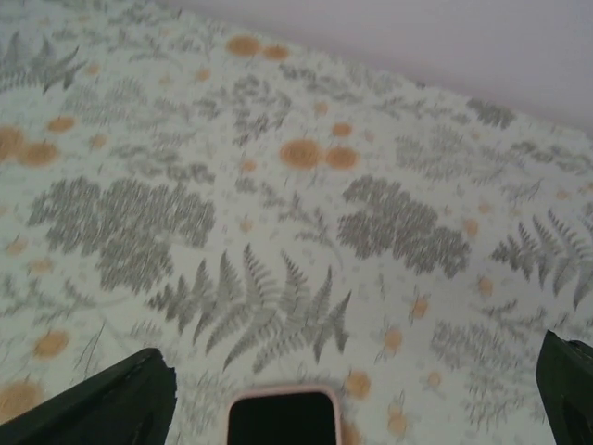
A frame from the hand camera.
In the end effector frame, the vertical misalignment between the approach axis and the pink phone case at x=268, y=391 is fifteen centimetres down.
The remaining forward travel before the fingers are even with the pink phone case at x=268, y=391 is thirteen centimetres.
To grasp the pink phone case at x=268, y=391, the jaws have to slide left.
